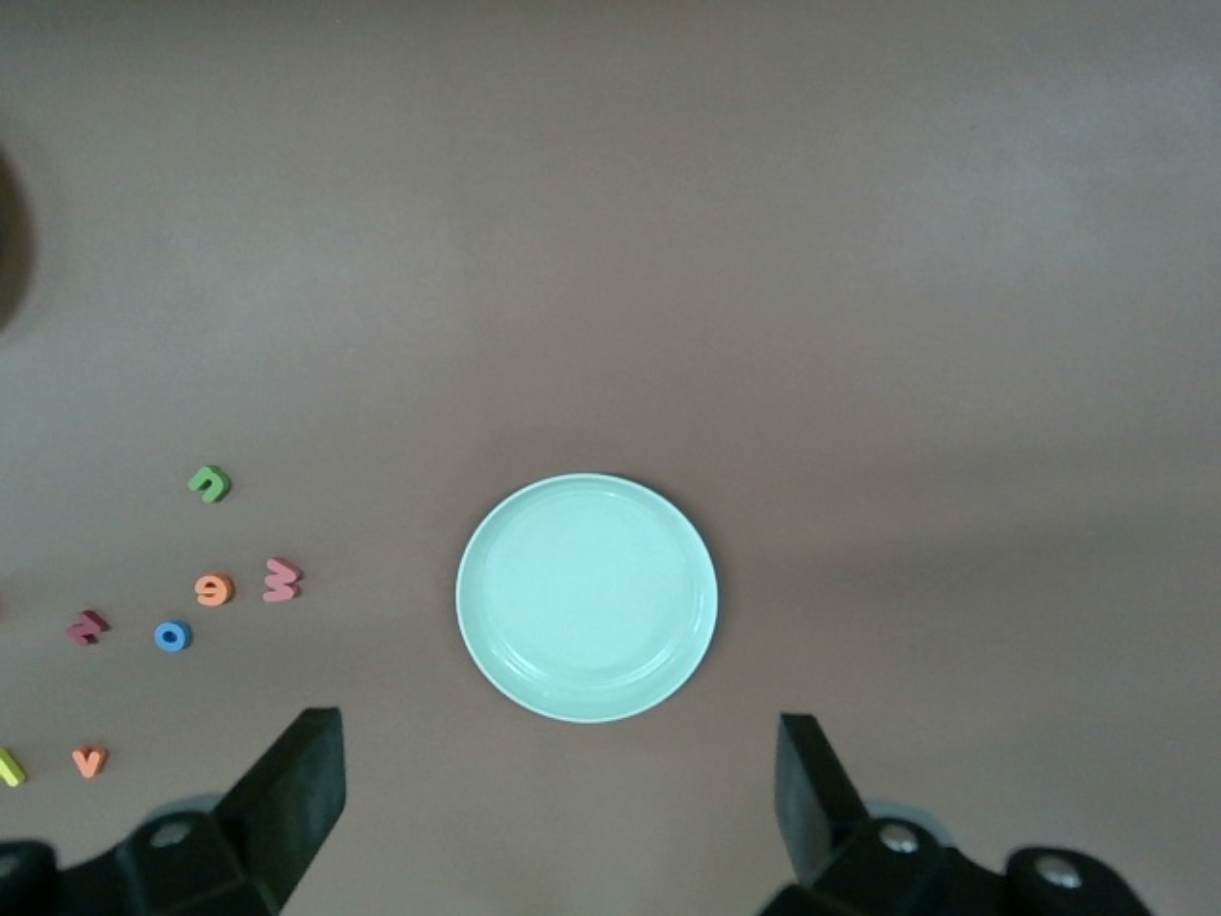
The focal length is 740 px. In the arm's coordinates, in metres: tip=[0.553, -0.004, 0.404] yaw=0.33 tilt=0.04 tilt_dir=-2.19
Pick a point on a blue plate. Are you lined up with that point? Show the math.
Blue plate: pixel (586, 581)
Where the gripper would land: (614, 464)
Gap right in the picture: about -0.022 m
Gap up in the picture: about -0.091 m
Picture right, in the arm's axes = (cos(yaw), sin(yaw)) = (cos(0.33), sin(0.33)) = (0.946, 0.324)
Picture up, in the arm's axes = (-sin(yaw), cos(yaw)) = (-0.324, 0.946)
Move = gap right * picture right + gap up * picture up = -0.022 * (0.946, 0.324) + (-0.091) * (-0.324, 0.946) = (0.009, -0.093) m
Target = tip + move = (0.553, -0.004) + (0.009, -0.093) = (0.562, -0.097) m
Distance to move = sqrt(0.009^2 + (-0.093)^2) = 0.093 m
Lined up (within 0.02 m)? 0.093 >= 0.02, so no
